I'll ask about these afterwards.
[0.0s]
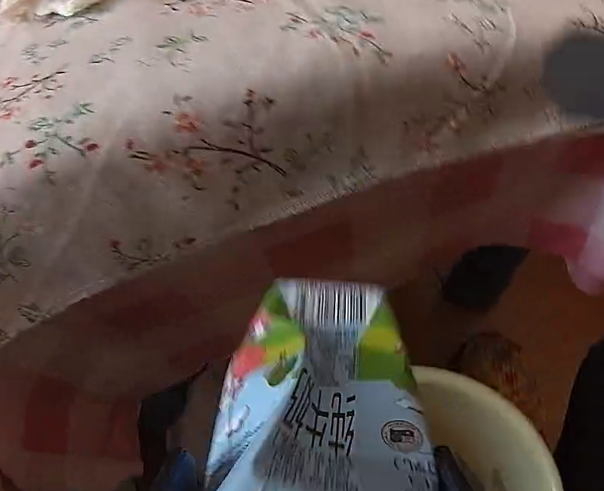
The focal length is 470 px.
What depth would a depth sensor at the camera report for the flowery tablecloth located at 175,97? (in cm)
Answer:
17.5 centimetres.
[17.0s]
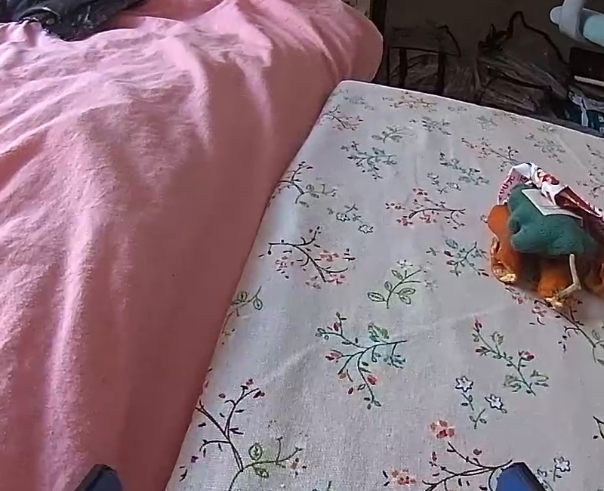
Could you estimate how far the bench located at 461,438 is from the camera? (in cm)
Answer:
18.7 centimetres.
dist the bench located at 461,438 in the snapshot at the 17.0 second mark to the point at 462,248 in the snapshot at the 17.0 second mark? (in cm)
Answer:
14.2 centimetres.
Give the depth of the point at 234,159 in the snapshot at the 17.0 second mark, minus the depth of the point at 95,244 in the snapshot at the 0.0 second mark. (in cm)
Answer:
13.1 centimetres.
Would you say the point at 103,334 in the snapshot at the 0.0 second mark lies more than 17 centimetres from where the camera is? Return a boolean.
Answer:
True
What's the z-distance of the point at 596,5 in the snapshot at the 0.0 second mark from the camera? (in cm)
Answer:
22.8 centimetres.
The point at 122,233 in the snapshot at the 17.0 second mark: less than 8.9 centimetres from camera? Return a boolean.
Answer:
False
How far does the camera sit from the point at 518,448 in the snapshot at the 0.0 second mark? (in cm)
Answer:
27.3 centimetres.
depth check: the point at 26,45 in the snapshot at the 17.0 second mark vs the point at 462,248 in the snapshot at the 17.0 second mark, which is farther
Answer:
The point at 26,45 in the snapshot at the 17.0 second mark.
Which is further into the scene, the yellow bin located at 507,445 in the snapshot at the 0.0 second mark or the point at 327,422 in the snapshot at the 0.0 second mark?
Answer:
The yellow bin located at 507,445 in the snapshot at the 0.0 second mark.
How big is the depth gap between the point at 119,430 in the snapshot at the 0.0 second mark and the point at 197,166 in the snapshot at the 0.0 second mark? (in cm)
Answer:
17.1 centimetres.
